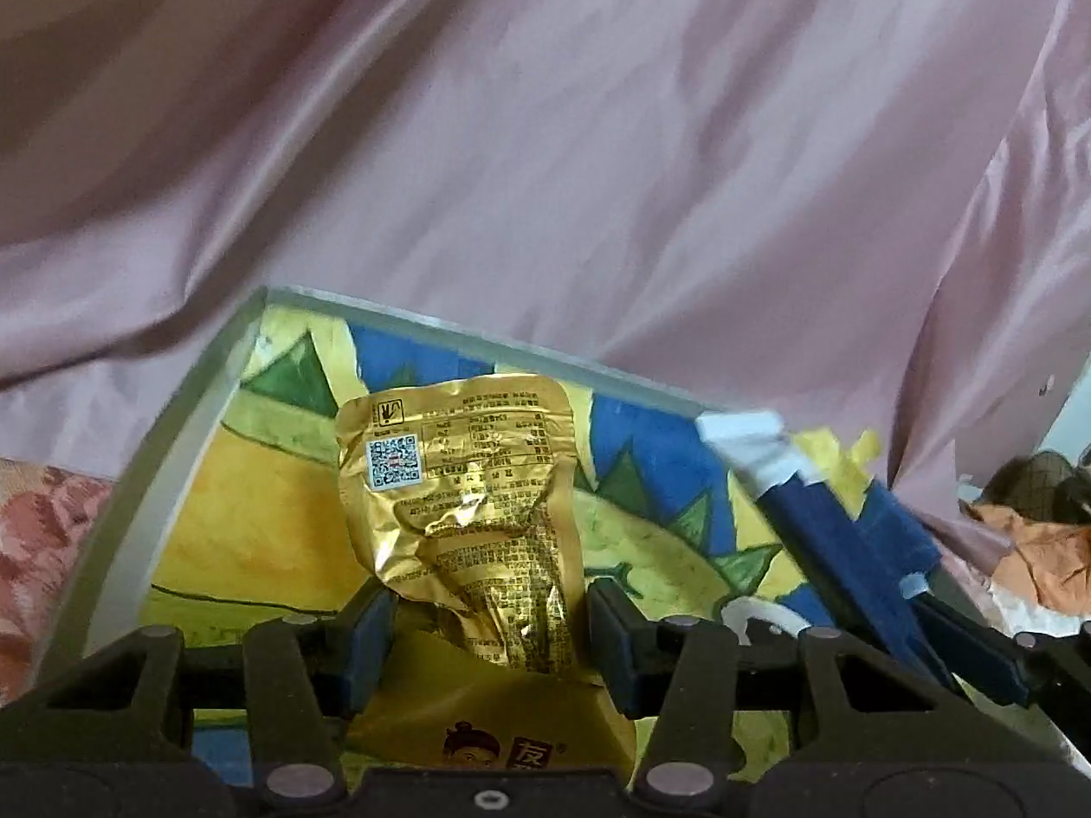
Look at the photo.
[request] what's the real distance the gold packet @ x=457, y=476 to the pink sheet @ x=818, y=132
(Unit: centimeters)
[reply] 32.3
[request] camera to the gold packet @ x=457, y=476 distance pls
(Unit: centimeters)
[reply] 15.0
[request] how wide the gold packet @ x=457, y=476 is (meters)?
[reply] 0.053
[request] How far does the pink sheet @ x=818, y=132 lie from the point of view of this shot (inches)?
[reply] 12.5
